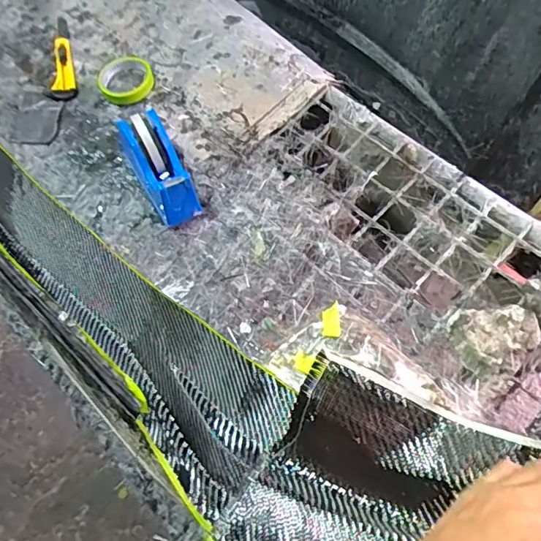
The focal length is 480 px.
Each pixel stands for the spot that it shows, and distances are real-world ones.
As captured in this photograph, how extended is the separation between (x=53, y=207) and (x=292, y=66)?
45.2 cm

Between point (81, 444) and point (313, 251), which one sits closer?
point (313, 251)

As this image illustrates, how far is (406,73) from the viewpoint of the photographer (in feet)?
4.776

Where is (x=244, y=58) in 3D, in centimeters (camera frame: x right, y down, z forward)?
(-4.4, -36.2, 82.1)

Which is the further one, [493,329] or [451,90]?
[451,90]

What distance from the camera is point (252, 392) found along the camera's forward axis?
500 mm

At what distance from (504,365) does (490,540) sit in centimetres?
29.8

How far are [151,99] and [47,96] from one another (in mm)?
178

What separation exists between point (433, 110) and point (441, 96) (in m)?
0.047

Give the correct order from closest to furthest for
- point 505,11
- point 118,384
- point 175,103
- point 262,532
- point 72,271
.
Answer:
point 262,532, point 118,384, point 72,271, point 175,103, point 505,11

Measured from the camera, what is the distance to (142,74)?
841 mm

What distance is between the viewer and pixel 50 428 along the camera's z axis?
1.372m

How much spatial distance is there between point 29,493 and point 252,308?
3.722 ft

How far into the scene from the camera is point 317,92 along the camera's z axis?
78.4 centimetres

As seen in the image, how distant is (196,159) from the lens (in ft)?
2.456

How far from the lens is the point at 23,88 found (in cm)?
79.9

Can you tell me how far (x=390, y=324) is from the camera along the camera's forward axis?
0.624 m

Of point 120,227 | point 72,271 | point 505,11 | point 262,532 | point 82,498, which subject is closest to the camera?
point 262,532

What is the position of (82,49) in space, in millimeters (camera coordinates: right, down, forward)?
(-331, -388, 847)

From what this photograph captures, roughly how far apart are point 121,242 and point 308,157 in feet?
1.023

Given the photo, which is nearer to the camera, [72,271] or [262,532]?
[262,532]

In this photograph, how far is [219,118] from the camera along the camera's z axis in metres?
0.782

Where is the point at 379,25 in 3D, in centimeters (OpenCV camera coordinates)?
(32.2, -72.2, 142.0)
